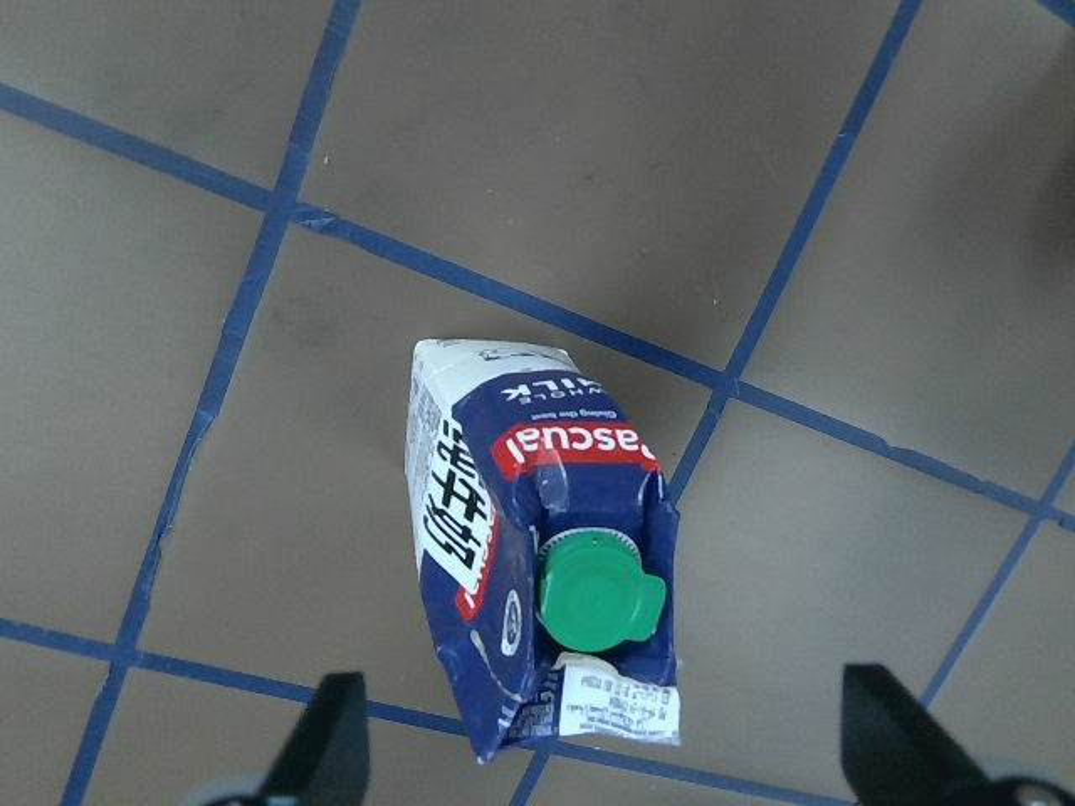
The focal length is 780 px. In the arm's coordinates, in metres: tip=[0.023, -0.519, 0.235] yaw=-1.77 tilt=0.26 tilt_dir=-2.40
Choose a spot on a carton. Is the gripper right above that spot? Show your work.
Carton: pixel (548, 565)
Spot straight below the gripper: (546, 574)
Error right in the image ≈ 0.001 m
Error up in the image ≈ 0.001 m
Image right, in the arm's axes = (cos(yaw), sin(yaw)) = (cos(-1.77), sin(-1.77)) = (-0.198, -0.980)
Image up, in the arm's axes = (-sin(yaw), cos(yaw)) = (0.980, -0.198)
Move = error right × image right + error up × image up = 0.001 × (-0.198, -0.980) + 0.001 × (0.980, -0.198) = (0.001, -0.001) m
Goal = tip + move = (0.023, -0.519) + (0.001, -0.001) = (0.024, -0.520) m
Length of the move = √(0.001² + (-0.001)²) = 0.001 m
Lined up (within 0.02 m)? 0.001 < 0.02, so yes
